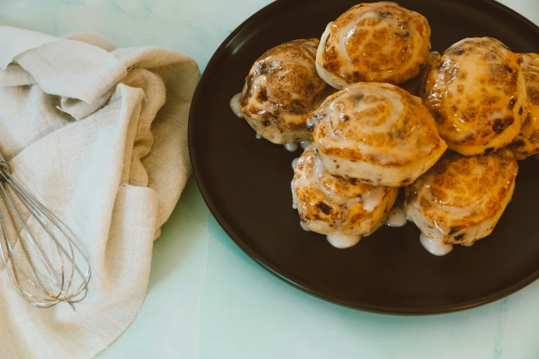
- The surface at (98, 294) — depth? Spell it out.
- Fifty-one centimetres
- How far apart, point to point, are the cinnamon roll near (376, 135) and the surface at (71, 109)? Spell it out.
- Twenty-four centimetres
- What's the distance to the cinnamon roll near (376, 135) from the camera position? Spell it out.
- Forty-seven centimetres
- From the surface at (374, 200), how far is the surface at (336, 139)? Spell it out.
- Five centimetres
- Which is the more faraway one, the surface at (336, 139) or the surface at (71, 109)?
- The surface at (71, 109)
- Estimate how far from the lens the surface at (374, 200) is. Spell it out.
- Fifty centimetres
